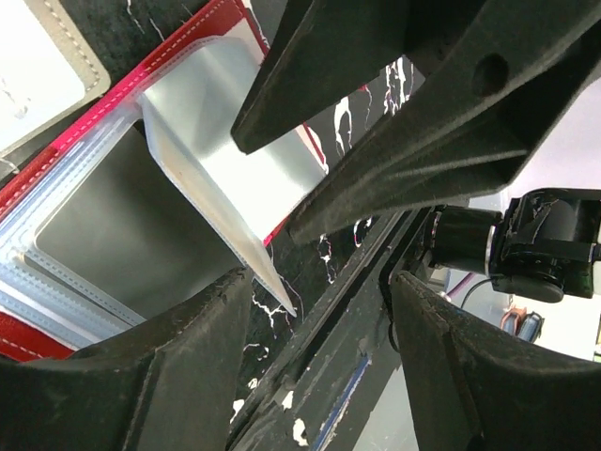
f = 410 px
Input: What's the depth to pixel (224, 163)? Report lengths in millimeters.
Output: About 184 mm
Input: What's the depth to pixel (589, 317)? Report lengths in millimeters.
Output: About 2344 mm
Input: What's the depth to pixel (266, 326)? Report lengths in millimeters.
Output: About 233 mm
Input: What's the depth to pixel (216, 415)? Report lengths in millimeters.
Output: About 106 mm
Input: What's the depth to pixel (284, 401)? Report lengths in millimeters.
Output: About 262 mm
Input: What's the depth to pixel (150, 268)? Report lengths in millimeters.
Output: About 170 mm
